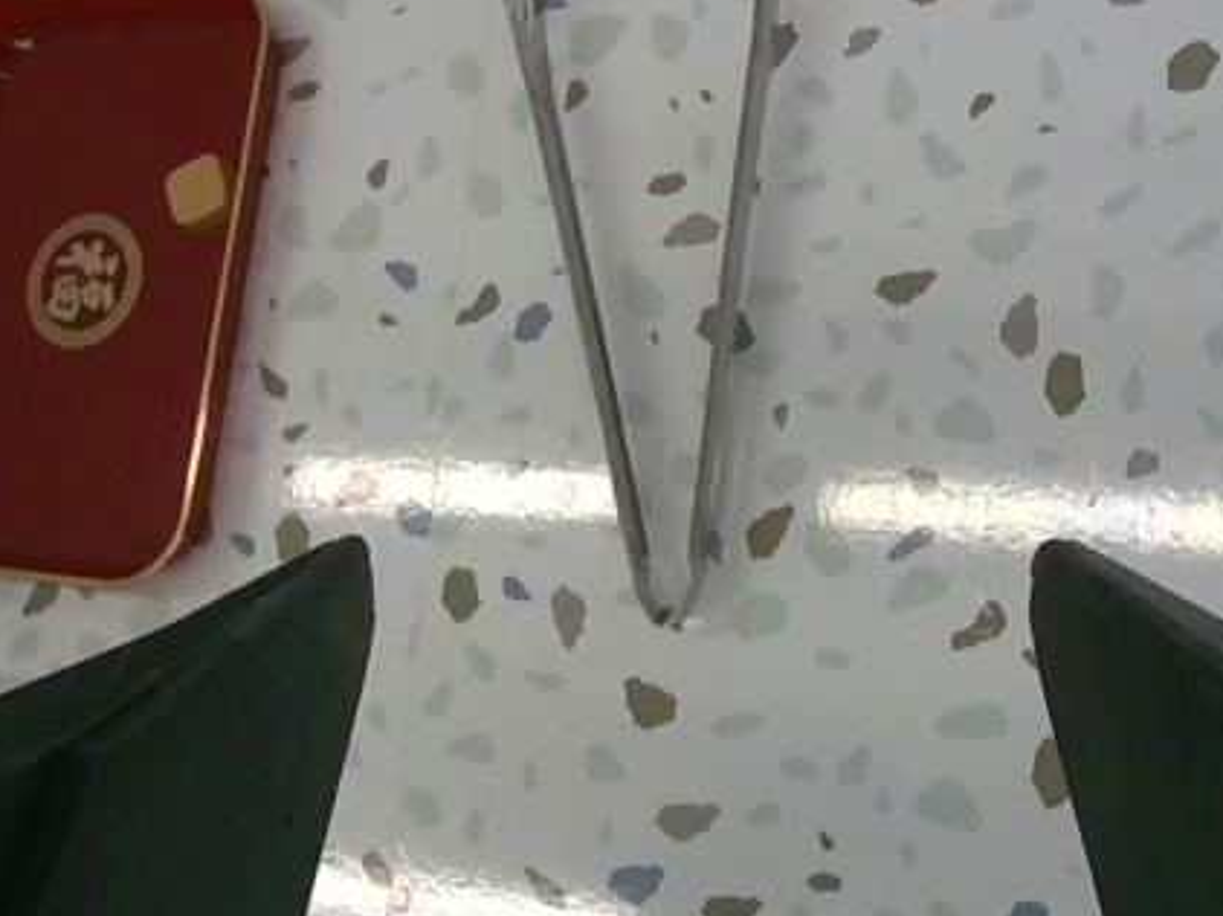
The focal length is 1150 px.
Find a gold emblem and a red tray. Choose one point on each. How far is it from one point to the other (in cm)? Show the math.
Gold emblem: pixel (91, 268), depth ~ 45.6 cm
Red tray: pixel (65, 94), depth ~ 47.7 cm
Gap in the image plane ~ 8.0 cm
Depth gap = 47.7 - 45.6 = 2.1 cm
Straight-line distance = sqrt(gap in the image plane**2 + depth gap**2) = sqrt(8.0**2 + 2.1**2) = 8.3 cm
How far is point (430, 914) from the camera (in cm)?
38.0
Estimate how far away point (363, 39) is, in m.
0.446
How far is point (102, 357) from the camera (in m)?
0.447
